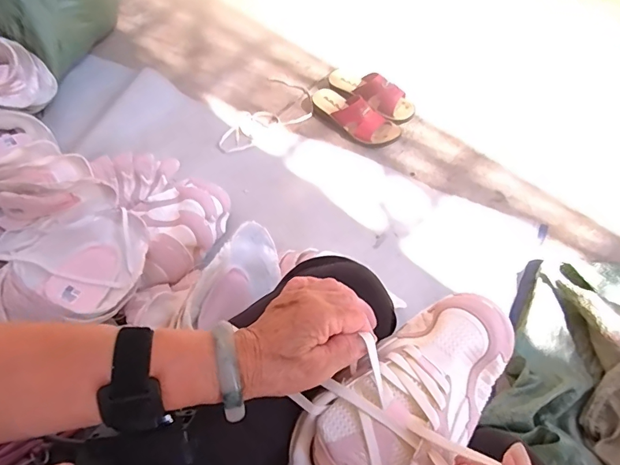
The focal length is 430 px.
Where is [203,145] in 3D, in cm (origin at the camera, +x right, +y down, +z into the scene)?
(-24.4, -19.9, 99.3)

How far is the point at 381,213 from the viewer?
34.91 inches

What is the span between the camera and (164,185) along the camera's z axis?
2.716 feet

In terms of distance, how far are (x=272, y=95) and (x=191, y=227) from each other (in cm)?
48.6

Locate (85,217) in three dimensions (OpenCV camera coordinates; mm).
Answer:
(-349, -24, 672)

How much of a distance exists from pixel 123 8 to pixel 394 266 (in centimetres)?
108.6

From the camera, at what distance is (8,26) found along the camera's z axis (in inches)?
38.08

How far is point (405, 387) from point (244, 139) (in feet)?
2.559

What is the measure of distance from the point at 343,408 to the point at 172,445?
0.415ft

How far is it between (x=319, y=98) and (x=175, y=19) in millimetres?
532

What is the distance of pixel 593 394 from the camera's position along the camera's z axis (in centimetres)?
66.7

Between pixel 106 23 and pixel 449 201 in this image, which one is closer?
pixel 449 201

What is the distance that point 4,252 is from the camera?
640mm

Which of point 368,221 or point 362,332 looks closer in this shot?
point 362,332

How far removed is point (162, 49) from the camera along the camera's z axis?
1190mm

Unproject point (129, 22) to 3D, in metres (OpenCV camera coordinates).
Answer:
(-0.523, -0.608, 1.250)

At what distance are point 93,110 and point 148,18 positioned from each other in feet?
1.277

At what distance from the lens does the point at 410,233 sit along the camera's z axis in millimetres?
861

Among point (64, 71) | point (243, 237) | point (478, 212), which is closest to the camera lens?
point (243, 237)

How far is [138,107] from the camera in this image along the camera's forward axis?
1037mm

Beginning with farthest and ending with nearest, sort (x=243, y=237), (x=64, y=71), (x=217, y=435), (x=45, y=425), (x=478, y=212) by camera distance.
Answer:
(x=64, y=71) → (x=478, y=212) → (x=243, y=237) → (x=217, y=435) → (x=45, y=425)

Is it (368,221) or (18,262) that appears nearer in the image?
(18,262)

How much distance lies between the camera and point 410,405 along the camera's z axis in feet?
1.079
